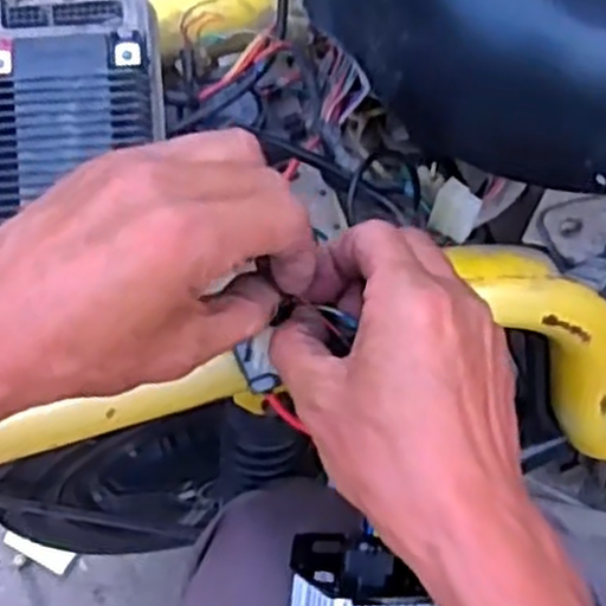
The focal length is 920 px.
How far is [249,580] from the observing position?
48.5 centimetres

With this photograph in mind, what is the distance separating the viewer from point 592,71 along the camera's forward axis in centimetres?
32.9

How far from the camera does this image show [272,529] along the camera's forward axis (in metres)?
0.49

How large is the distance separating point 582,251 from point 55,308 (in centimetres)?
28.1

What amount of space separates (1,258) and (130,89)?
17.8 centimetres

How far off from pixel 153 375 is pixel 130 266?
51mm

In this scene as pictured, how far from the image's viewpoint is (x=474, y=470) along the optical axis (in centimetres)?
32.4

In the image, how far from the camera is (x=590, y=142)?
1.108 feet

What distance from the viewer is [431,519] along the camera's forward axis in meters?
0.32

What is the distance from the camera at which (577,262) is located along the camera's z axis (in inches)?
18.46

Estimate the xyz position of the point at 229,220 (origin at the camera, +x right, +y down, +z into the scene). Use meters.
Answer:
(-0.025, -0.027, 0.310)

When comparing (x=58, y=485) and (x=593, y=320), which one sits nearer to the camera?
(x=593, y=320)

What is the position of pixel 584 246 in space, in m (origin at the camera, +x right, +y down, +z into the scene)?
(0.146, -0.029, 0.472)

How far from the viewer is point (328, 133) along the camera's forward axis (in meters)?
0.49

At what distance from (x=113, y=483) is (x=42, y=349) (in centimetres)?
43.9

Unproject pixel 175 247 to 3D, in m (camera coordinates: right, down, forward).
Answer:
(-0.041, -0.018, 0.300)

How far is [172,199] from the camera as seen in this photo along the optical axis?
307 millimetres

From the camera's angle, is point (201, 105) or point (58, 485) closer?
point (201, 105)

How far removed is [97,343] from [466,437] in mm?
134

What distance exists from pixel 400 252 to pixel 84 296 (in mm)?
124
